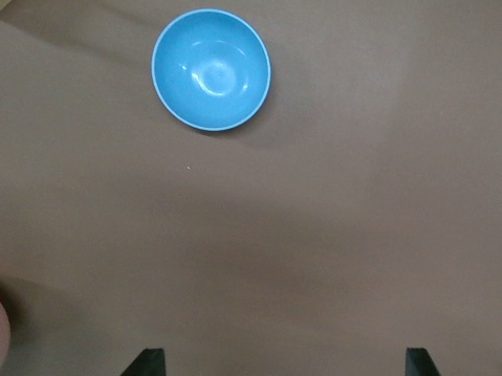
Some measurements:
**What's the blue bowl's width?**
136 millimeters.

